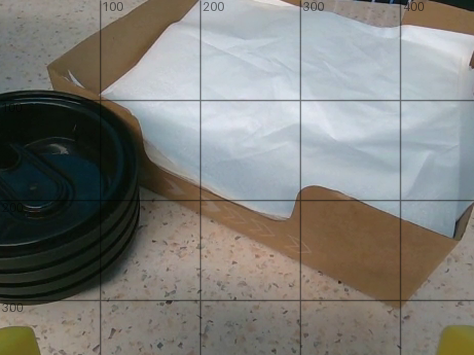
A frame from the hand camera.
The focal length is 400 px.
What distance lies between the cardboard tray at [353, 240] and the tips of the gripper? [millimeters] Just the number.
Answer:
94
